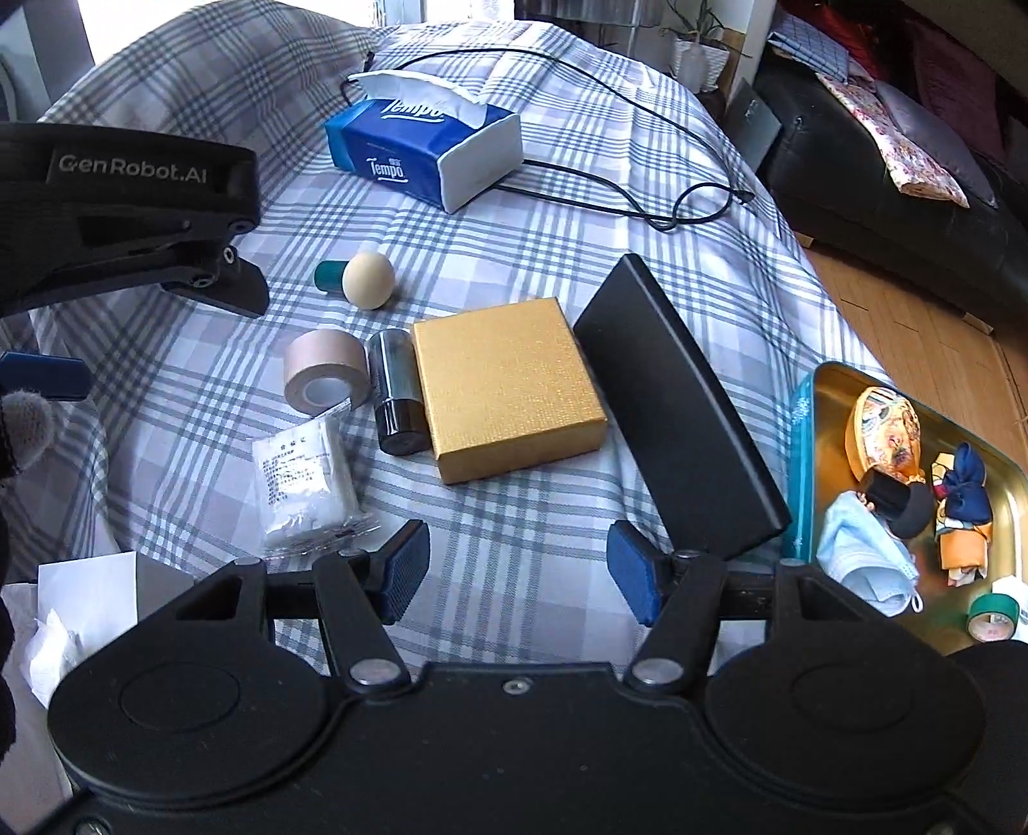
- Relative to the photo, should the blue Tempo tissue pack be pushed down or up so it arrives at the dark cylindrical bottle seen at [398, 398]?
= down
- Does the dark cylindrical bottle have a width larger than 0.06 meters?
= No
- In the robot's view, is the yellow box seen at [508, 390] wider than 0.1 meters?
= No
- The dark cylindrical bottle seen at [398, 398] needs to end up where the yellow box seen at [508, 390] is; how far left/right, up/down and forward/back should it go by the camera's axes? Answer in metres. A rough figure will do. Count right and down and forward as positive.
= +0.06, +0.00, -0.01
